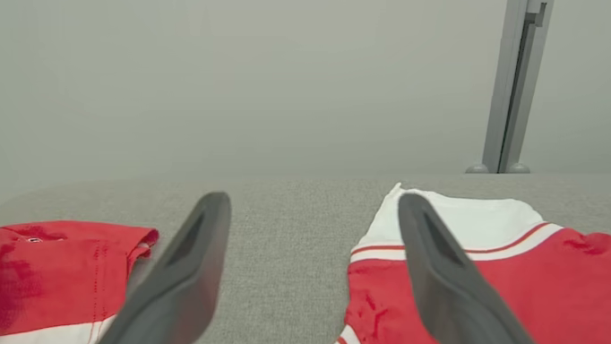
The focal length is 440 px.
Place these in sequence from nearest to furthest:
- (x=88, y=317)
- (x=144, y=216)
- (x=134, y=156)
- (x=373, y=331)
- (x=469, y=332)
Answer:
1. (x=469, y=332)
2. (x=373, y=331)
3. (x=88, y=317)
4. (x=144, y=216)
5. (x=134, y=156)

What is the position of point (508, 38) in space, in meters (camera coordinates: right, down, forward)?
(0.309, -0.202, 0.651)

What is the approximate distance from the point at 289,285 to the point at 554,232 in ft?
0.630

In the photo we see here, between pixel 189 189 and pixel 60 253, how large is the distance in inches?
6.40

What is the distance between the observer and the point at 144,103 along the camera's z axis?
747mm

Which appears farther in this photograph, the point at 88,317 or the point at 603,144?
the point at 603,144

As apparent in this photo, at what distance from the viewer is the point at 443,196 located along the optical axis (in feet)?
1.294

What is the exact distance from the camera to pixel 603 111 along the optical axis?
68.6 cm

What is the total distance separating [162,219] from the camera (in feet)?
1.286

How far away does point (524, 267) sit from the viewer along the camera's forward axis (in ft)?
0.950

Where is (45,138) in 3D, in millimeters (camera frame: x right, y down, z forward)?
(-460, -59, 794)

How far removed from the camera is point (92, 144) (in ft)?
2.598

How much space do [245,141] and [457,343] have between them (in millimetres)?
707

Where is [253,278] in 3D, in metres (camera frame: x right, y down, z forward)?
(-0.036, 0.073, 0.304)

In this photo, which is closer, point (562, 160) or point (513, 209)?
point (513, 209)

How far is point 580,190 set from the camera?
405 mm

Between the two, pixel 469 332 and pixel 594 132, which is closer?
pixel 469 332

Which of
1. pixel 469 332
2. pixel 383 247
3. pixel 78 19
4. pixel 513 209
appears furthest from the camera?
pixel 78 19

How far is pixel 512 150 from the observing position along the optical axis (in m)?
0.732

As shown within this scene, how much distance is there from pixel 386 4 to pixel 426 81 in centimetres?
13.4

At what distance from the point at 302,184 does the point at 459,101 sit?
38.1 cm

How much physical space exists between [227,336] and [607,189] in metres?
0.374

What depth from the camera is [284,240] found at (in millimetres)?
346
